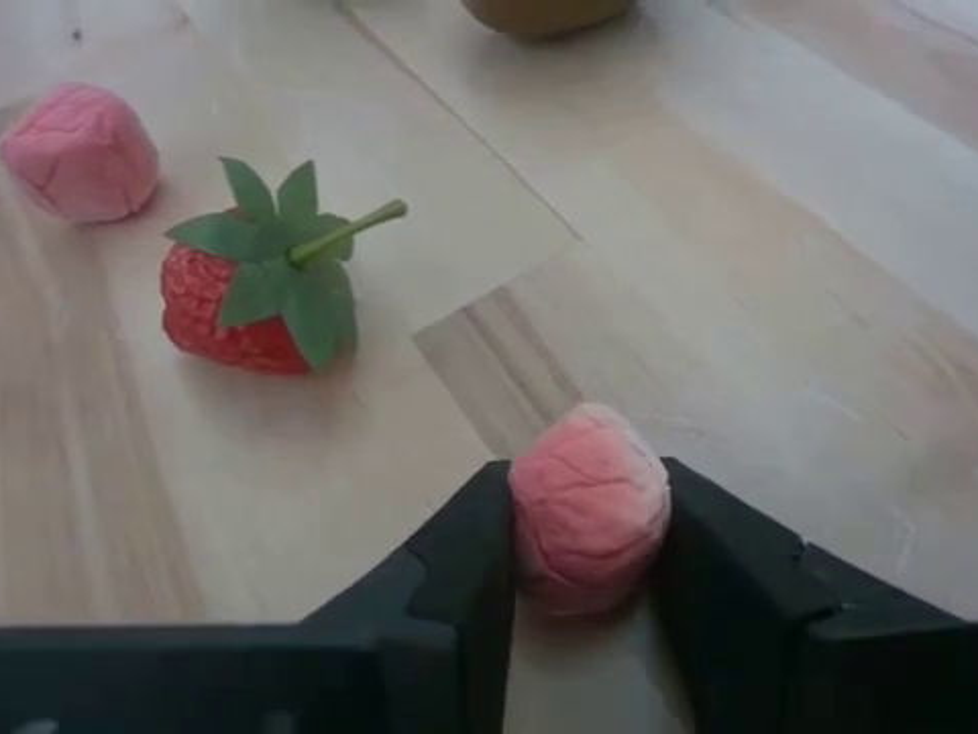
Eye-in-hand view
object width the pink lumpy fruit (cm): 2.5
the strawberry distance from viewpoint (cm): 11.5
